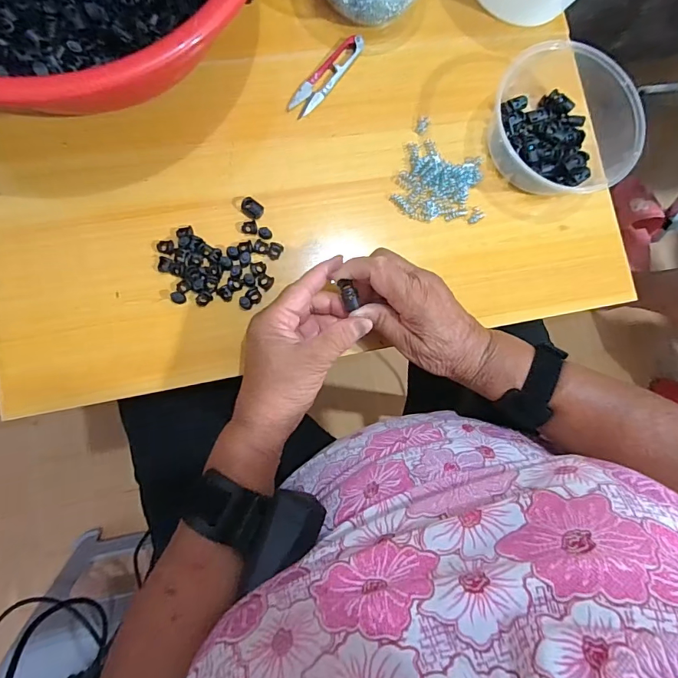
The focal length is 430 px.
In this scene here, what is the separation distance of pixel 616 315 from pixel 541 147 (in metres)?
0.78

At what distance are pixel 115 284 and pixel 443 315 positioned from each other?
0.28 m

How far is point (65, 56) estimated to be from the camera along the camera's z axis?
0.32 m

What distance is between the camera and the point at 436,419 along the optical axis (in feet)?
1.26

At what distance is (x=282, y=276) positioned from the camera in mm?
393

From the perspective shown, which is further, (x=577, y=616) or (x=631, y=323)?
(x=631, y=323)

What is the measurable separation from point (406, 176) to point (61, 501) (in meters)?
0.85

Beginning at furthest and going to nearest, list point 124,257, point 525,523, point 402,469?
point 124,257, point 402,469, point 525,523

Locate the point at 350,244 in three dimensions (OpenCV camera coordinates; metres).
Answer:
(0.011, -0.094, 0.408)

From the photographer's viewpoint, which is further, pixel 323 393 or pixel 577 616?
pixel 323 393

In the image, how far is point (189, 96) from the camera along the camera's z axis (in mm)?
387

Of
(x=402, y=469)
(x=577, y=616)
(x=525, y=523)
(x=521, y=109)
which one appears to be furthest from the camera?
(x=521, y=109)

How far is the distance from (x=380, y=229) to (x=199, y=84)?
0.22 metres

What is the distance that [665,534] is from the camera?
20.1 centimetres

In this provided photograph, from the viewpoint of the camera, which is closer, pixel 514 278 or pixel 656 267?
pixel 514 278

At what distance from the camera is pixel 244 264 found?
0.38 metres

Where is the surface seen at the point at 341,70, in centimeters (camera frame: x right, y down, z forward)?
(0.2, -26.6, 40.1)

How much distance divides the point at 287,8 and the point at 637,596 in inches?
20.33

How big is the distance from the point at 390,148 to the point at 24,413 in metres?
0.40

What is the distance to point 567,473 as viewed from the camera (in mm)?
240

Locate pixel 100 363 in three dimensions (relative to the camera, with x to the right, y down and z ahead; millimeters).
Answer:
(-205, 19, 366)

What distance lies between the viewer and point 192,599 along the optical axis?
0.868 feet

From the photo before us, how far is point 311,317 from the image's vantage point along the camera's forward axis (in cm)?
37.1
